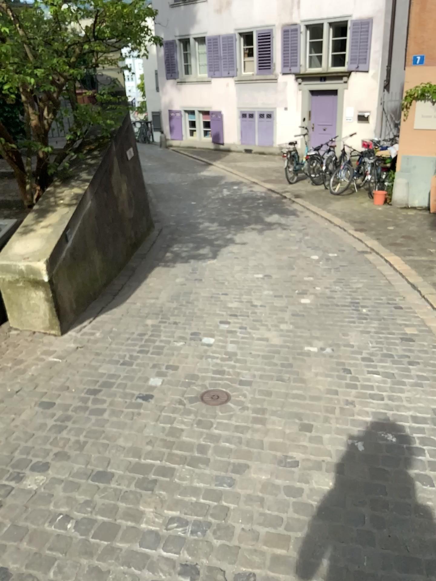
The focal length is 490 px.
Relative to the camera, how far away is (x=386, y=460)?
2330 mm

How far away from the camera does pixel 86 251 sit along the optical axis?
4.47 meters

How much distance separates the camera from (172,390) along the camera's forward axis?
117 inches

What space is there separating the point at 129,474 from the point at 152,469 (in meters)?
0.11

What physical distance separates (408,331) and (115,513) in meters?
2.79

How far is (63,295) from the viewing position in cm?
378

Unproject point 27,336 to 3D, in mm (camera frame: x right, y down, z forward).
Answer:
(-1457, 398, 3729)

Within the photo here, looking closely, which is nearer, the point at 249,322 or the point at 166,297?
the point at 249,322

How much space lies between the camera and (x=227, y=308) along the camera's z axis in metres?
4.39

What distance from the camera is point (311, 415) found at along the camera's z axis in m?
2.71

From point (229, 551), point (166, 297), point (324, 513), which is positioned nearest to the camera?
point (229, 551)

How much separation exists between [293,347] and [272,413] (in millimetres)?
932

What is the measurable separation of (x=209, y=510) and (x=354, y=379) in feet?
4.81

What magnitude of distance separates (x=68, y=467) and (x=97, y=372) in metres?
0.94

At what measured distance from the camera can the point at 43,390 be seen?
9.70 ft

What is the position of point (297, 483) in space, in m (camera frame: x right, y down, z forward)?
(0.36, 0.90, 2.18)

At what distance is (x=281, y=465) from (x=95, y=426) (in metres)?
1.01

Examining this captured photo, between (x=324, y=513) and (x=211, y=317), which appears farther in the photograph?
(x=211, y=317)

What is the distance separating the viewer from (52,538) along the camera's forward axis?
190 cm

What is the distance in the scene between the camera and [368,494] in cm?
211

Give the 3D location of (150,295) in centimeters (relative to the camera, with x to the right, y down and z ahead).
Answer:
(-65, 11, 471)

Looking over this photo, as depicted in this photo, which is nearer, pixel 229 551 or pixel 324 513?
pixel 229 551

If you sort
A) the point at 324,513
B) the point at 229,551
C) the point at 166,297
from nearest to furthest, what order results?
the point at 229,551, the point at 324,513, the point at 166,297
